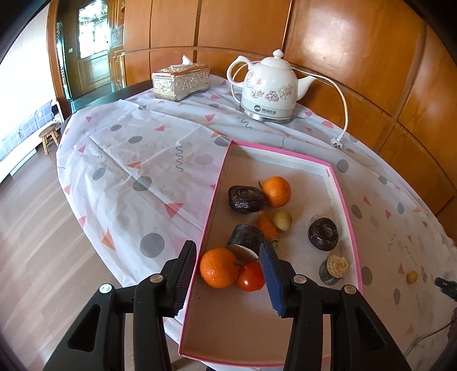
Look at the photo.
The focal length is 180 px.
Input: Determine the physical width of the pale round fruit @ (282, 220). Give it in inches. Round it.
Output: The true width of the pale round fruit @ (282, 220) is 1 inch.
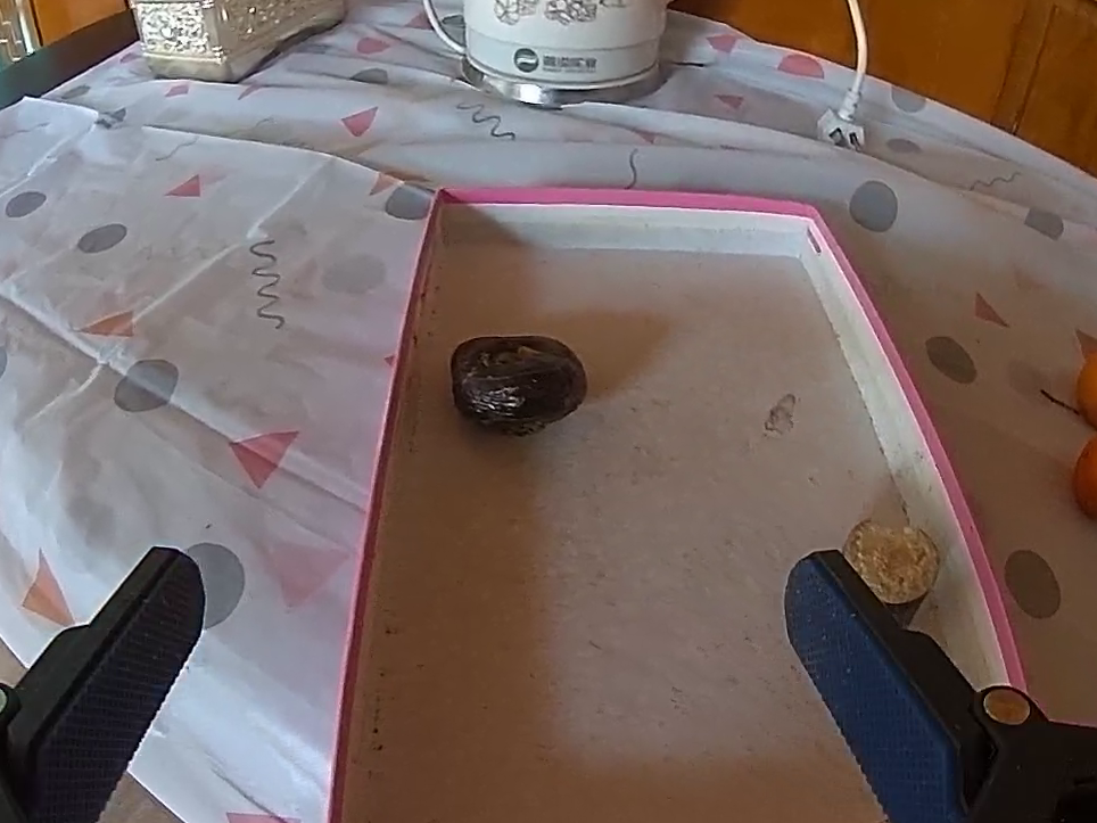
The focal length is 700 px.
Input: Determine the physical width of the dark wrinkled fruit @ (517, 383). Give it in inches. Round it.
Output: The true width of the dark wrinkled fruit @ (517, 383) is 2 inches.
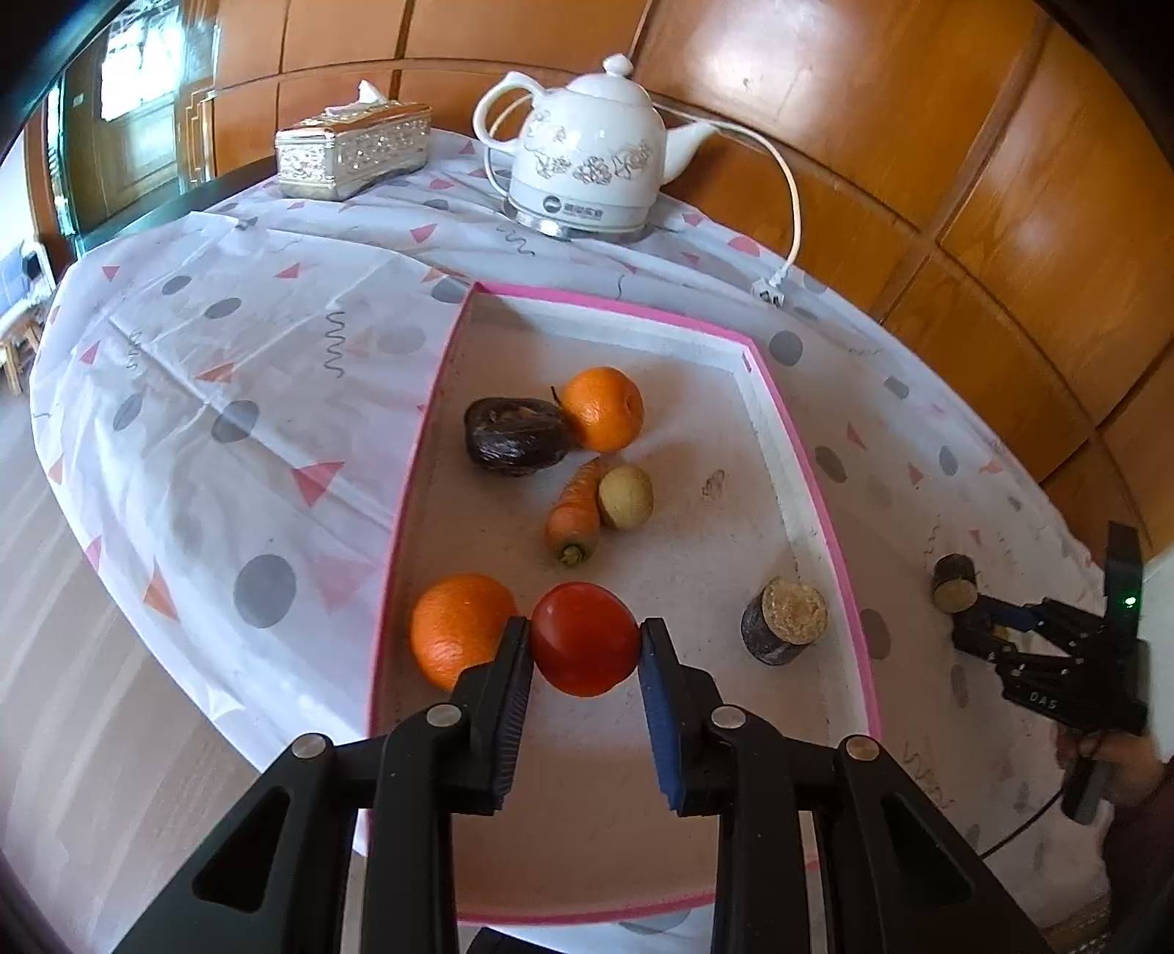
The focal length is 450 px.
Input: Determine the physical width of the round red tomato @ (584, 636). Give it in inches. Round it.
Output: The true width of the round red tomato @ (584, 636) is 1 inch.
